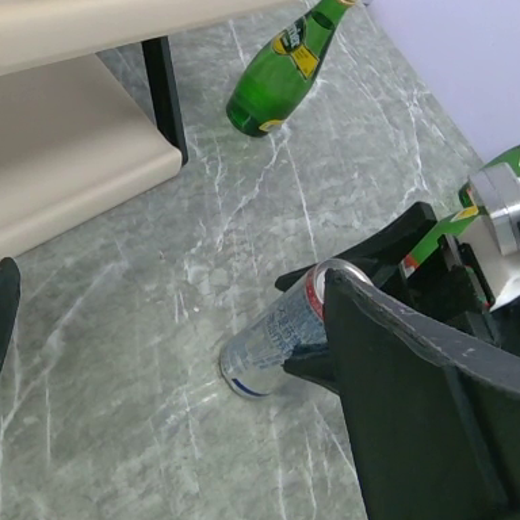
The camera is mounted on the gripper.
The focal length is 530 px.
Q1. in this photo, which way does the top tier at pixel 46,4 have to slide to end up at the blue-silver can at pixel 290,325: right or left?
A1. right

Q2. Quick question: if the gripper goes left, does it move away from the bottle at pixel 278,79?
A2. yes

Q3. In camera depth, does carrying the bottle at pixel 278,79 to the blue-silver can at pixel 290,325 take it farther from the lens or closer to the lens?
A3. closer

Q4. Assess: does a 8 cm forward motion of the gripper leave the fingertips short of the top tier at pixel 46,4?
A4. yes

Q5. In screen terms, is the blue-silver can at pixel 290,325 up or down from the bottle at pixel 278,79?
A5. down

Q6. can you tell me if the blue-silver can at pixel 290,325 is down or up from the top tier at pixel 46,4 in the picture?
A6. down

